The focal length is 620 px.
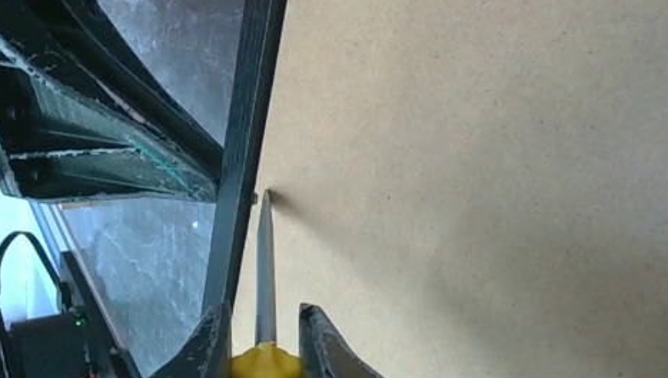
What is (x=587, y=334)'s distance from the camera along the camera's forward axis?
4.91 inches

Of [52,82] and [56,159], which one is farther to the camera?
[56,159]

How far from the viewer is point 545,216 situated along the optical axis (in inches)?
5.15

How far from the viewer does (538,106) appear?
0.131m

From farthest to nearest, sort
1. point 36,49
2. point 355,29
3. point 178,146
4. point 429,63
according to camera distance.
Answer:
point 178,146
point 36,49
point 355,29
point 429,63

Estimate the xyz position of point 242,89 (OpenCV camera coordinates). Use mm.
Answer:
(-33, -35, 223)

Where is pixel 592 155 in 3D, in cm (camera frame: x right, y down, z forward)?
(4.8, -0.6, 12.2)

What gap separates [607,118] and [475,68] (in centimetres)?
3.3

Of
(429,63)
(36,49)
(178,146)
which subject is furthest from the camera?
(178,146)

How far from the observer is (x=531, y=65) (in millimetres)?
132

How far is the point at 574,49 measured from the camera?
0.408 feet

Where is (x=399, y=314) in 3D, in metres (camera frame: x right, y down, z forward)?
(0.018, 0.034, 0.169)

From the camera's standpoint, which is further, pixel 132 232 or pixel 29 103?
pixel 132 232

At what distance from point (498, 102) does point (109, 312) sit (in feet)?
1.373

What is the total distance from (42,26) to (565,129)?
0.555 feet

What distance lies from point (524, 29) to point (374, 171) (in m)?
0.056

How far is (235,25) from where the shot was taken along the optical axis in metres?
0.269

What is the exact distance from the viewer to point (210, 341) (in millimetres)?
110

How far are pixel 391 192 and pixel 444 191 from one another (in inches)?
0.74

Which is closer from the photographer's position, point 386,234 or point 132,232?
point 386,234

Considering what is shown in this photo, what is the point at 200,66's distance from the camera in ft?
0.986

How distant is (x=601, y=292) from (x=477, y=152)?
4.1cm

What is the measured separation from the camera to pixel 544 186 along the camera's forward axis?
13.1 cm
